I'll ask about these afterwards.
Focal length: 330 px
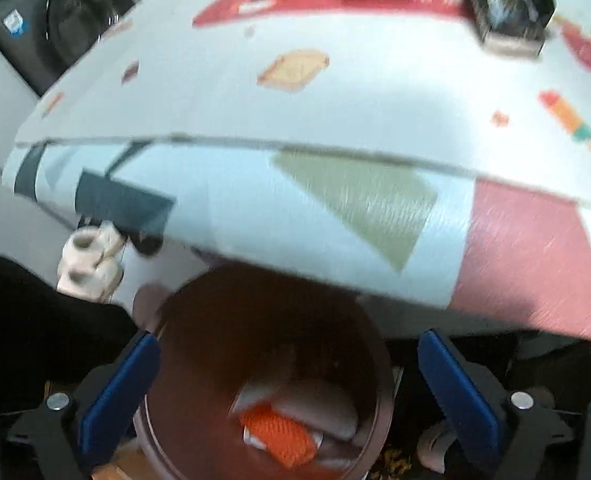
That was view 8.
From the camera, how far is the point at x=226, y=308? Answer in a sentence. I'd say 37.0 cm.
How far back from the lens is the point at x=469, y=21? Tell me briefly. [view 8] Depth: 20.1 cm.
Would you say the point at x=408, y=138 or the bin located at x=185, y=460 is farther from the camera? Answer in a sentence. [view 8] The more distant is the bin located at x=185, y=460.
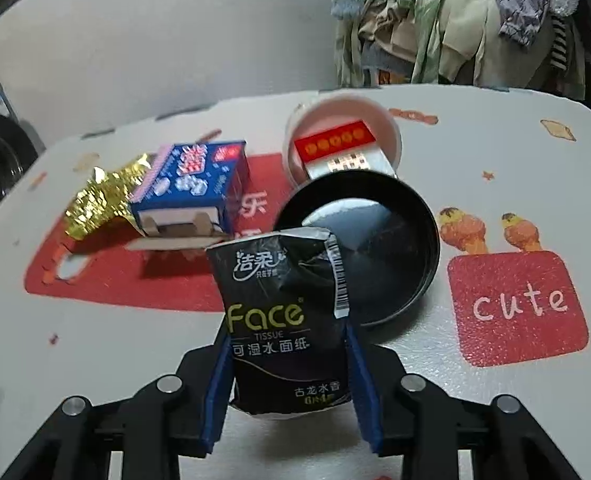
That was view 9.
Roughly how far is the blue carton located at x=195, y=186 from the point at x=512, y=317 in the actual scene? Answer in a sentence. The distance is about 23.1 cm.
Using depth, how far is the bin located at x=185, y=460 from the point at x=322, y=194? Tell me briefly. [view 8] 32.2 cm
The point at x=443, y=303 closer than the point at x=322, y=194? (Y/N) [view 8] Y.
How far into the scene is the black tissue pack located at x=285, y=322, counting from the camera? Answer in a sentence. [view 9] I'd estimate 10.4 cm.
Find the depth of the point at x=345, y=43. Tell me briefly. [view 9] Maybe 85.0 cm.
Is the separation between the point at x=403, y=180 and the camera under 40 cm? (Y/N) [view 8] Y.
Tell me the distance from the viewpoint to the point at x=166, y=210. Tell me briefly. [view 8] Roughly 18.4 cm from the viewpoint.
